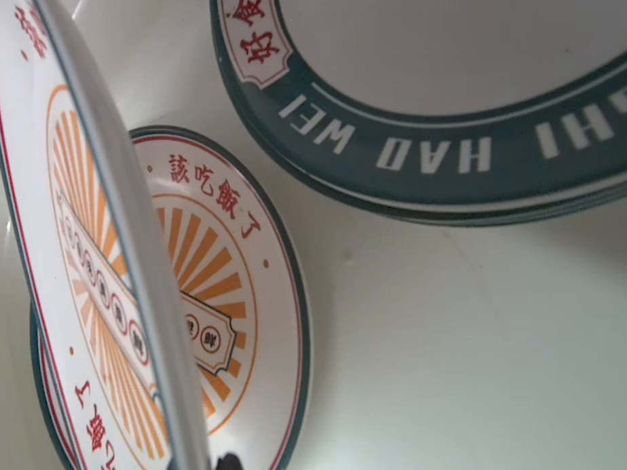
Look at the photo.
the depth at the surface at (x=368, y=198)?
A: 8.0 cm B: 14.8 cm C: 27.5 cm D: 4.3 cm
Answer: B: 14.8 cm
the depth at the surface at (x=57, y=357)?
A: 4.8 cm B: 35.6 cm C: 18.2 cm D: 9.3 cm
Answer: C: 18.2 cm
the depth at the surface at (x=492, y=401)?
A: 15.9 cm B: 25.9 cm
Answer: A: 15.9 cm
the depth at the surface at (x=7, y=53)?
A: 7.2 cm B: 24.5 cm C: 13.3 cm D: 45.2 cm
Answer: C: 13.3 cm
